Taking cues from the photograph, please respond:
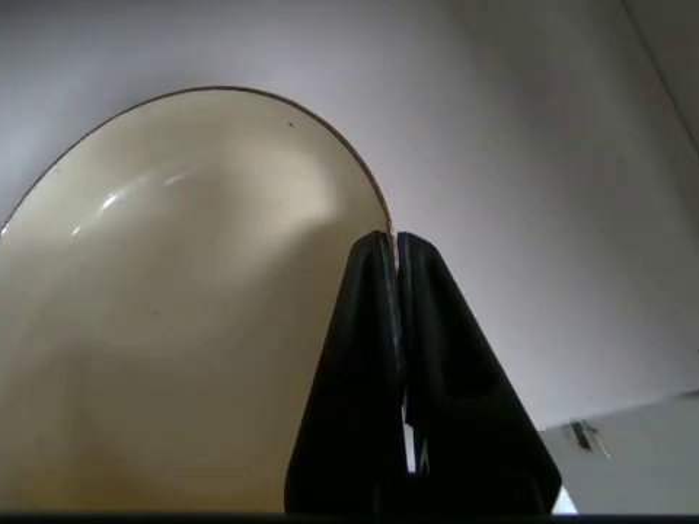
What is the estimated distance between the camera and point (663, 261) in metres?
0.153

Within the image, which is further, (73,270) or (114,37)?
(114,37)

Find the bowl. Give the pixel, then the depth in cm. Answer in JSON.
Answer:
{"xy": [156, 304], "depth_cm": 15.5}

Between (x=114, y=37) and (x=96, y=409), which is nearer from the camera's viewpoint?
(x=96, y=409)

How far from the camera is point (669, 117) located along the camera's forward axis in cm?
16.5

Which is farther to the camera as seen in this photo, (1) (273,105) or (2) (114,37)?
(2) (114,37)

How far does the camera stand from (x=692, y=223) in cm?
15.5

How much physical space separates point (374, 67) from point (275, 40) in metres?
0.044

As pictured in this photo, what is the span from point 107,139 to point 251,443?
106 millimetres

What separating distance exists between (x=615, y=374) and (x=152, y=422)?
14.3cm

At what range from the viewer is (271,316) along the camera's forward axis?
0.150 metres

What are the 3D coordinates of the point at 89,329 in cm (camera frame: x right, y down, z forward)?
(-8.2, 2.1, 15.1)

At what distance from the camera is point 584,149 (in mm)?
169

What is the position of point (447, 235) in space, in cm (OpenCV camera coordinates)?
(3.4, -0.9, 16.6)

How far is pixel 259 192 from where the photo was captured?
0.504 feet

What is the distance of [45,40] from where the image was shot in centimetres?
20.8

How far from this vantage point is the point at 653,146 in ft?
0.538

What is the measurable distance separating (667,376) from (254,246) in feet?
0.439
